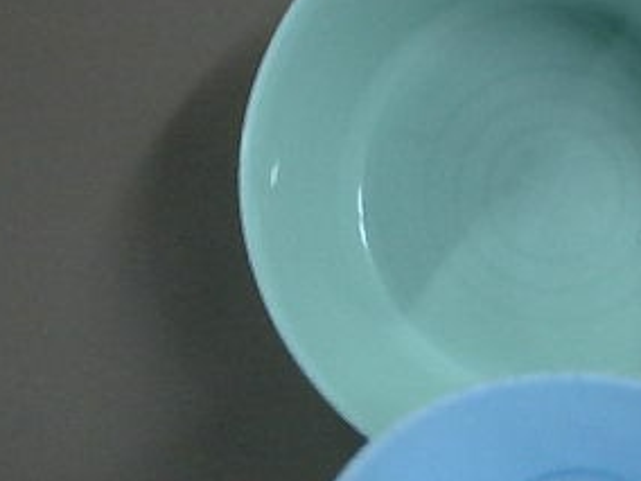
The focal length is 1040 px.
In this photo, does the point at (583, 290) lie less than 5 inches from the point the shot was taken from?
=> No.
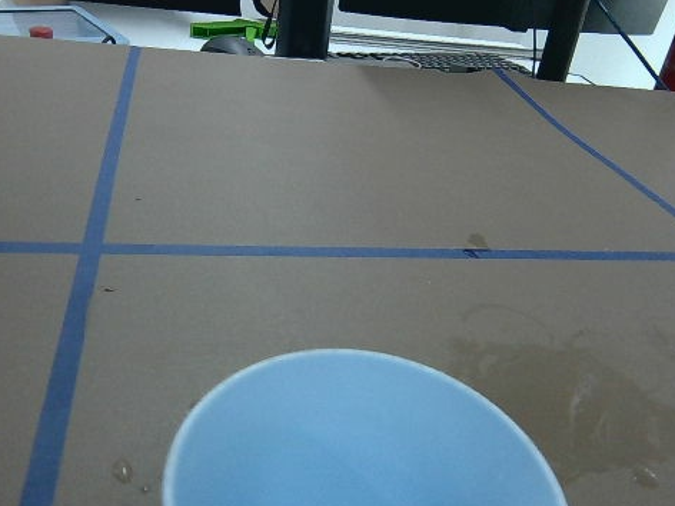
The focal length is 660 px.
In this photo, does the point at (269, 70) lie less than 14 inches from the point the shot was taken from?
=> No.
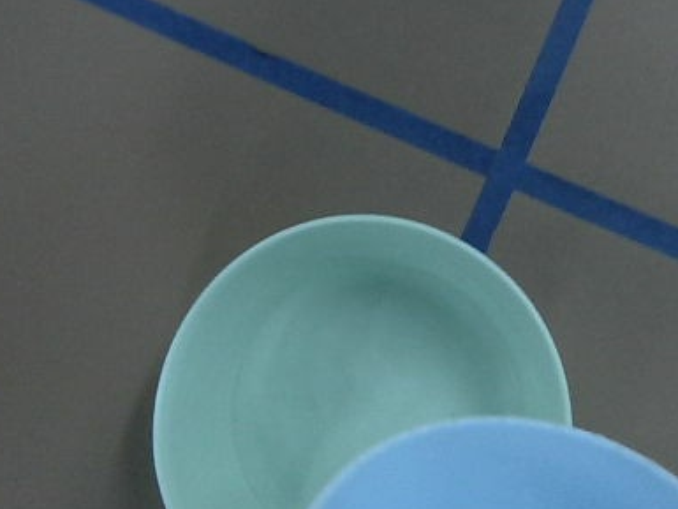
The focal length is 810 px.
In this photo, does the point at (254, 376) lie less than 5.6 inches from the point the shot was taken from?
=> No.
